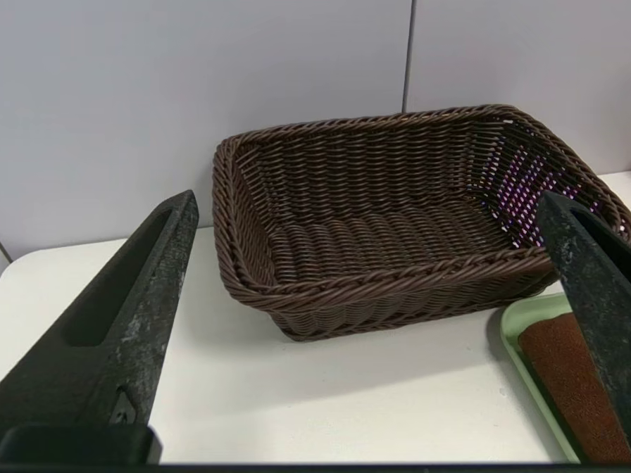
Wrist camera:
Question: Would you mind estimating how wide the dark brown basket is? Round it.
Answer: Approx. 19 cm.

Question: Report the longest visible dimension of the dark brown basket. Round it.
Answer: Approx. 30 cm.

Question: please estimate depth for the dark brown basket
Round it.
Answer: Approx. 45 cm.

